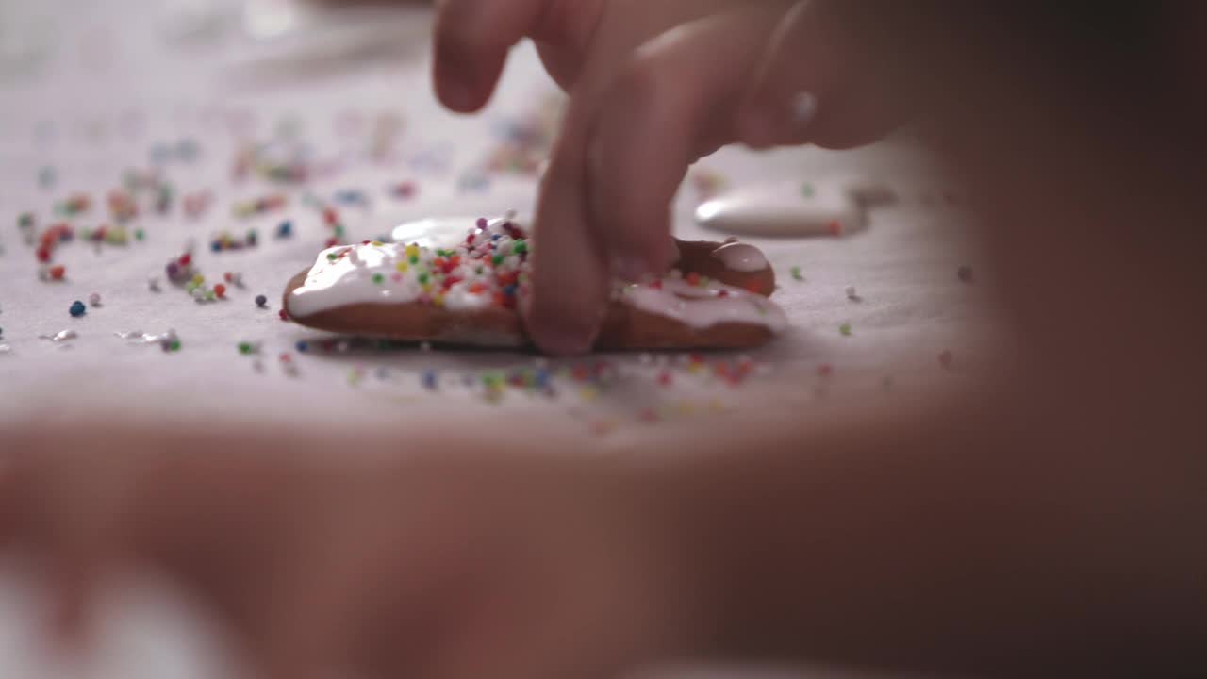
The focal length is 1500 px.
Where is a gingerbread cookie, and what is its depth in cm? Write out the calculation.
Position in the image: (494, 280)
Edge pixels: (291, 280), (780, 309)
Size in pixels = √((780 - 291)² + (309 - 280)²) = 490 px
True size ≈ 7.6 cm
Distance = focal length × true size / size in pixels = 1500 × 7.6 / 490 = 23.3 cm
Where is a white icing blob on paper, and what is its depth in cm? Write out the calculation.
Position in the image: (792, 209)
Edge pixels: (695, 214), (882, 200)
Size in pixels = √((882 - 695)² + (214 - 200)²) = 188 px
True size ≈ 3.7 cm
Distance = focal length × true size / size in pixels = 1500 × 3.7 / 188 = 29.5 cm
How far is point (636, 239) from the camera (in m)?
0.21
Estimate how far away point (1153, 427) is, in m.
0.20
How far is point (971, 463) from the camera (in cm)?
20.1
